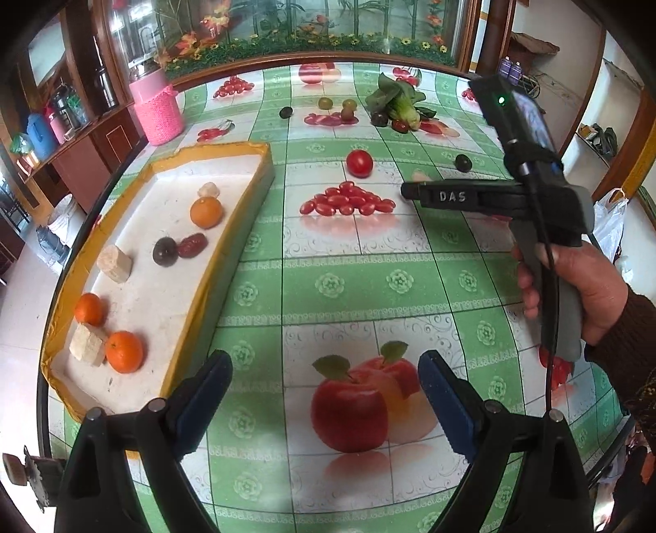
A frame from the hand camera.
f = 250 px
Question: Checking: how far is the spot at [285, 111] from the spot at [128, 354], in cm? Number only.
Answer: 39.6

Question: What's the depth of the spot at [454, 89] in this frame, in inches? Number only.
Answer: 15.8

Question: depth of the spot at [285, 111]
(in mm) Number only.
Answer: 340

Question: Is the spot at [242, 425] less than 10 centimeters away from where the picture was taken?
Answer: No

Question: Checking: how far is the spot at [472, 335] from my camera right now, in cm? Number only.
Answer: 17.4

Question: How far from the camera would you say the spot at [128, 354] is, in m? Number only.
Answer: 0.143

